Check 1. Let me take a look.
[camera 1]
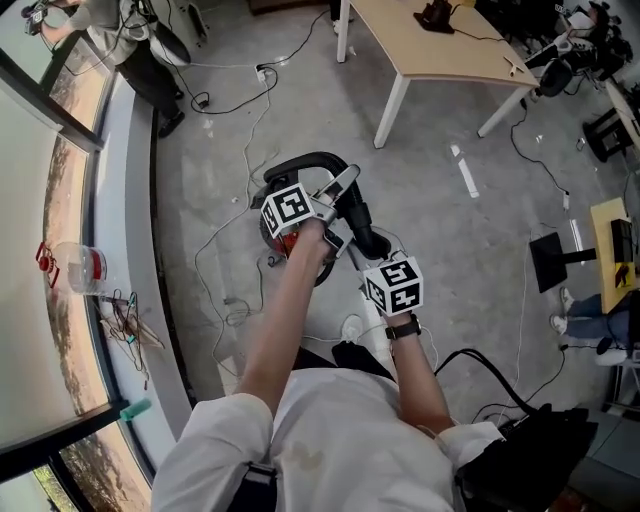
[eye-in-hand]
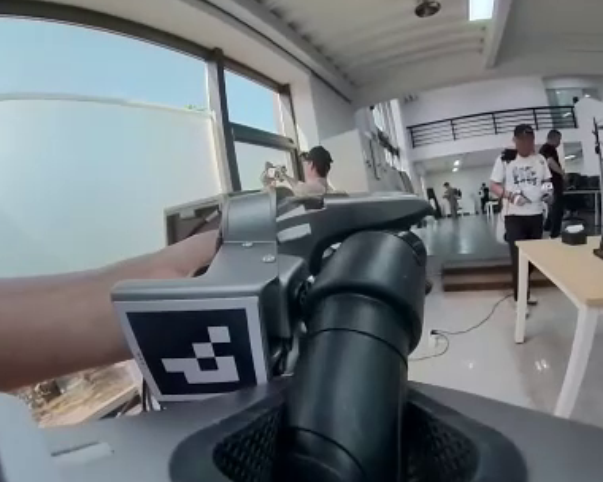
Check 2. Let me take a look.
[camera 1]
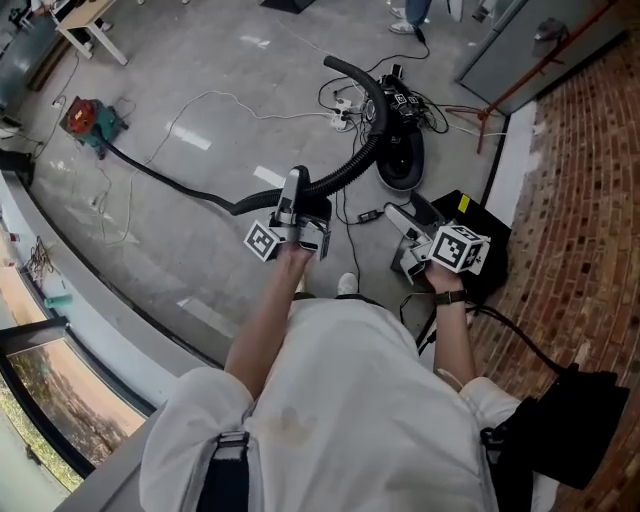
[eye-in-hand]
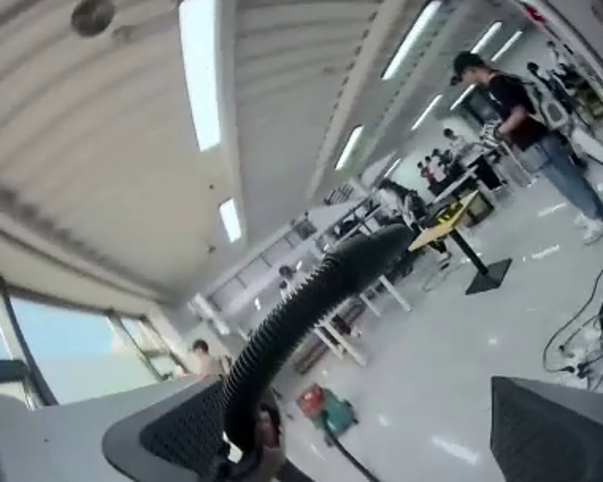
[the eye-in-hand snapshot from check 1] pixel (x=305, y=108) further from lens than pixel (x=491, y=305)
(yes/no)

Yes

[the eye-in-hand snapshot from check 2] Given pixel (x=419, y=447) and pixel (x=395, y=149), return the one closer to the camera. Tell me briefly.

Looks like pixel (x=419, y=447).

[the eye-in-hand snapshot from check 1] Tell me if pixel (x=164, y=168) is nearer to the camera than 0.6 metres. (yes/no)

No

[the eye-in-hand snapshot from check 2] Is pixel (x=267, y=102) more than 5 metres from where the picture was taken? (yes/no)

No

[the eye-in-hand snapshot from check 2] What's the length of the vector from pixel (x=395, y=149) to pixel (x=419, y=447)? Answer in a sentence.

The distance is about 4.92 metres.

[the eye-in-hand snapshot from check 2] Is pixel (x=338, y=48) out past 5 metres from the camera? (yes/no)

No

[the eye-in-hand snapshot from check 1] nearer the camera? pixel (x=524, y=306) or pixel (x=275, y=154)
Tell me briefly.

Closer: pixel (x=524, y=306)

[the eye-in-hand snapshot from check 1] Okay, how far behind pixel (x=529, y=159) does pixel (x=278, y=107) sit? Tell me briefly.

Roughly 1.01 metres.

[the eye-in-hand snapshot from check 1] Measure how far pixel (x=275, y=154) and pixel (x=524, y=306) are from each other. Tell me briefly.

Around 2.37 metres.

